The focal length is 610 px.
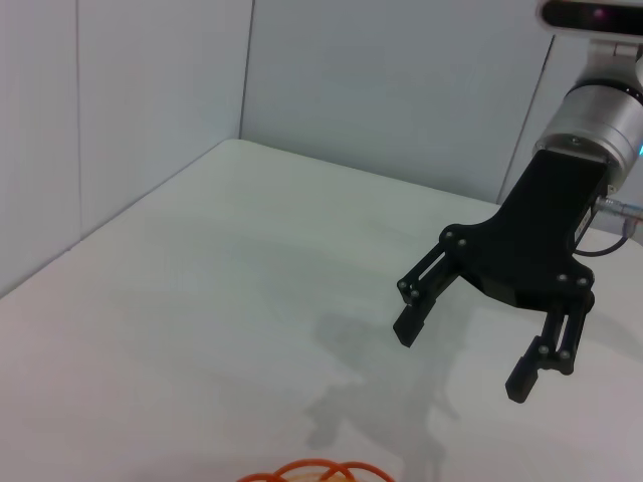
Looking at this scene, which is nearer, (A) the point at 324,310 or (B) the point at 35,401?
(B) the point at 35,401

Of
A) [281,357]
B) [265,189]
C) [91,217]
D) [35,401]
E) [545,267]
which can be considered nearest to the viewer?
[545,267]

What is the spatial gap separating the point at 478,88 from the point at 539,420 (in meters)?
0.47

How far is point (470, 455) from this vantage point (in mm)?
432

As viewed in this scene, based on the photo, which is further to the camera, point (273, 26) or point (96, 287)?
point (273, 26)

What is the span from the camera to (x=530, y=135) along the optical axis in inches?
31.85

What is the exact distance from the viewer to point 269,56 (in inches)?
33.32

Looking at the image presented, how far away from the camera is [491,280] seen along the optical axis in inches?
13.80

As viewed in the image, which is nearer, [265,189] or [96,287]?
[96,287]

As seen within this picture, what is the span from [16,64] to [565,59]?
0.62 m

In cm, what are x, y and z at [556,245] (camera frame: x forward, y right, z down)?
(34.9, 13.7, 0.1)

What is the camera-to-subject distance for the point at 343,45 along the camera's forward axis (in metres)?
0.82

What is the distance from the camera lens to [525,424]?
471 mm

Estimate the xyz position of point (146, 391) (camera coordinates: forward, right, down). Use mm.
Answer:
(432, -118, 104)

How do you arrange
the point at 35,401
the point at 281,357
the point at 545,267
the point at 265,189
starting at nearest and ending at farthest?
the point at 545,267, the point at 35,401, the point at 281,357, the point at 265,189

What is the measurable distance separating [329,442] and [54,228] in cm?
30.1

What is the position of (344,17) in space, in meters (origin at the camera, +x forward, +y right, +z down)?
(0.801, 0.038, -0.295)

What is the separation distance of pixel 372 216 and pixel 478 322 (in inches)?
8.38

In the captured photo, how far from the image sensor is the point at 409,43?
796 mm

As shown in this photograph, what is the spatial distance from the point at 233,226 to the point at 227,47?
10.14 inches

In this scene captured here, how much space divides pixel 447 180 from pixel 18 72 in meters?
0.58

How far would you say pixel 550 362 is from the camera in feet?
1.11

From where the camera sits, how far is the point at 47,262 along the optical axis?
0.54 meters
